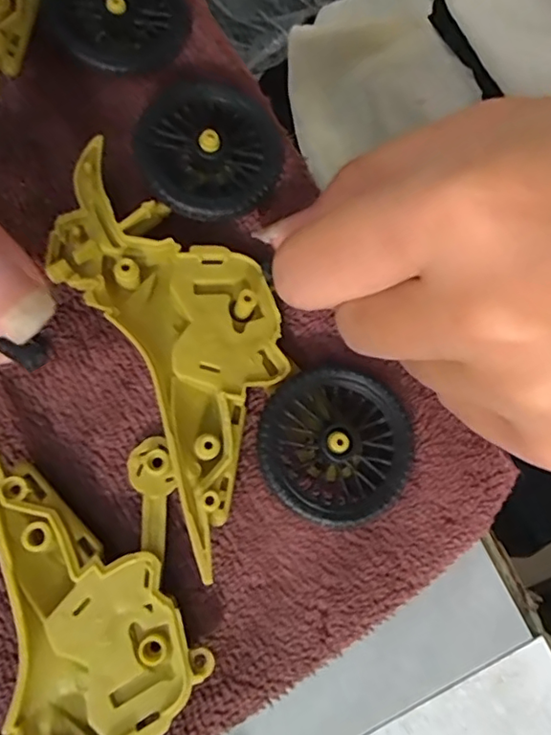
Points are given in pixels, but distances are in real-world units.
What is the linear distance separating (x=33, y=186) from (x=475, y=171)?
0.12 meters

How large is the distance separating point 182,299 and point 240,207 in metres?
0.03

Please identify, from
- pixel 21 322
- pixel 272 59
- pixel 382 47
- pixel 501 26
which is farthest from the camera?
pixel 272 59

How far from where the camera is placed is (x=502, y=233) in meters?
0.09

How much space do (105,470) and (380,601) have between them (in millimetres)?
75

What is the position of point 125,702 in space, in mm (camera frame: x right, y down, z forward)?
(-33, 74, 124)

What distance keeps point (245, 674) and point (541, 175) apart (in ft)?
0.40

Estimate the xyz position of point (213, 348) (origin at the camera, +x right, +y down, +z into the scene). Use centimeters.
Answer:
(-1.5, -0.5, 14.0)

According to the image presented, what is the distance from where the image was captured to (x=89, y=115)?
0.531ft

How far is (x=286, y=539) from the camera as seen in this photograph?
0.457 ft

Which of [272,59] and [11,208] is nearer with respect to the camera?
[11,208]

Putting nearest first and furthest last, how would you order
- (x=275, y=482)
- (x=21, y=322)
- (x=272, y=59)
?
1. (x=21, y=322)
2. (x=275, y=482)
3. (x=272, y=59)

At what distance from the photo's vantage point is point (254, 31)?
32.91 inches

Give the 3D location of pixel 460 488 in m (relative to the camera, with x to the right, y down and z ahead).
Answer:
(0.046, 0.030, 0.141)

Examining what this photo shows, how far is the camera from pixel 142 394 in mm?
146

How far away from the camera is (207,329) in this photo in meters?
0.14

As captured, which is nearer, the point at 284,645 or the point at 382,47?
the point at 284,645

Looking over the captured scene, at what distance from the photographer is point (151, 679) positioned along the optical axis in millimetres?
126

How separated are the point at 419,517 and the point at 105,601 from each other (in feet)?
0.25

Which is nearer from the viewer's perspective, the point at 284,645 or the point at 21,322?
the point at 21,322

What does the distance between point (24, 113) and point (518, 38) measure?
7.01 inches

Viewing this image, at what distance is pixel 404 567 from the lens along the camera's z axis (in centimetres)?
13.7

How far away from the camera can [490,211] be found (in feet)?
0.30
